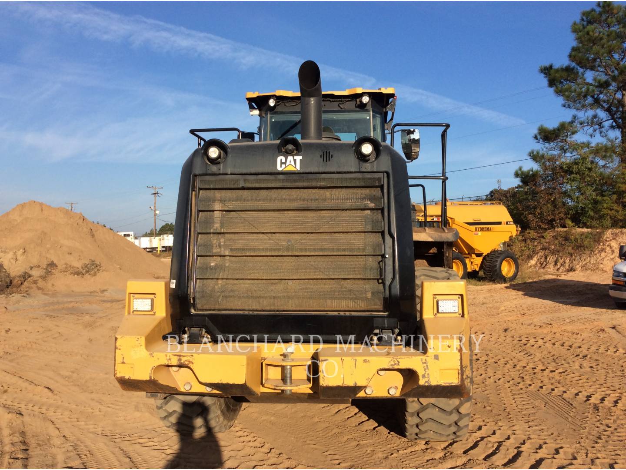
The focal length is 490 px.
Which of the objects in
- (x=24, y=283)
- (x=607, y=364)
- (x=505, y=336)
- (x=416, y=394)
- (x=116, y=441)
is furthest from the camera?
(x=24, y=283)

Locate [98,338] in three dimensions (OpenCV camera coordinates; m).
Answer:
(-3.90, 1.87, 8.98)

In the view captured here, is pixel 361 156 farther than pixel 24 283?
No

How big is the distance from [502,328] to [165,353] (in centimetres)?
791

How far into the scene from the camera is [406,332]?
3.68 m

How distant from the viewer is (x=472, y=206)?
56.2 ft

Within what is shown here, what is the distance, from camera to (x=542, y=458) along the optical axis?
3.82 metres

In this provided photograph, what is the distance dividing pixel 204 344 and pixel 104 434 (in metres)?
1.57

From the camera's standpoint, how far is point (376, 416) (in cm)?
488

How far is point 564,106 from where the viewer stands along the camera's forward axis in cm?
2245

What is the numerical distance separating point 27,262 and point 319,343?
1519 cm

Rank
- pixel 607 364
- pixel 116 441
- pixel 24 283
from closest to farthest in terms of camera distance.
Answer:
pixel 116 441 → pixel 607 364 → pixel 24 283

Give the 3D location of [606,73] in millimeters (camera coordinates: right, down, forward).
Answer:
(12899, -7085, 21766)

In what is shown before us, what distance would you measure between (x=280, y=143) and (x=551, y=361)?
5.48 metres

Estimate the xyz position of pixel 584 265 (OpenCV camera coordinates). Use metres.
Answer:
(10.25, 1.16, 18.69)

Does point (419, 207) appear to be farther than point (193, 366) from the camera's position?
Yes

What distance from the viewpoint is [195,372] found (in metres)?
3.32

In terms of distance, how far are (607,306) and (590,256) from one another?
8.14 metres

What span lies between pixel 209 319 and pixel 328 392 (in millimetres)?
1120

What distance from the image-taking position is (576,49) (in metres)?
22.0

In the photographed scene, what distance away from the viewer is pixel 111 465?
3715 mm

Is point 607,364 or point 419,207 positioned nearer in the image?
point 607,364

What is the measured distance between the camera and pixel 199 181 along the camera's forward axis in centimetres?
383
